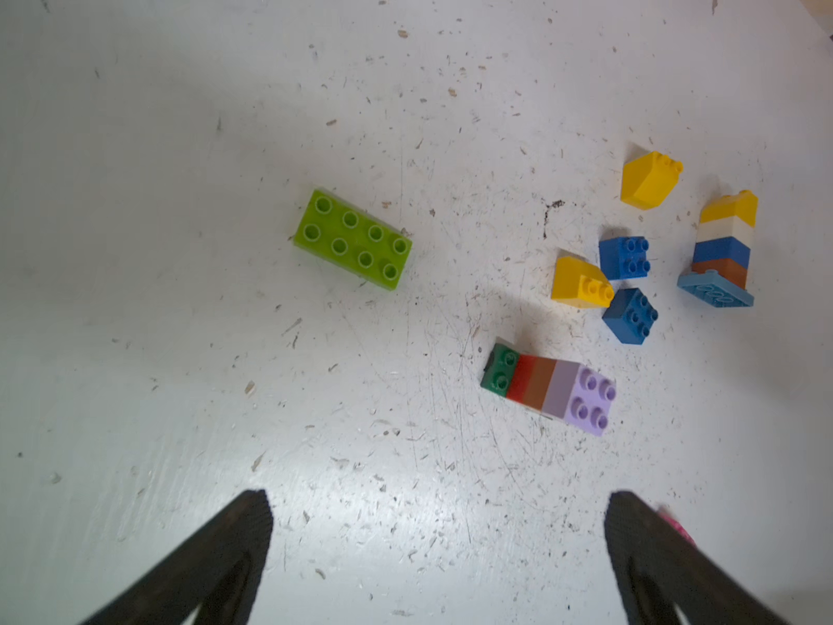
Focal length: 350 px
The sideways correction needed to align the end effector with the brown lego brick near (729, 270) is 26.1 centimeters to the right.
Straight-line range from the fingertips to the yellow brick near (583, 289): 19.7 centimeters.
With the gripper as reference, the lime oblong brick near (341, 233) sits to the left.
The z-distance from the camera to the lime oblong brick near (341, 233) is 20.1 centimeters.
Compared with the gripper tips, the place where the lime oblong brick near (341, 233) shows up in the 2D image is higher.
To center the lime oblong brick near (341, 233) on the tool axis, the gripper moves 5.6 centimeters to the left and 3.6 centimeters up.
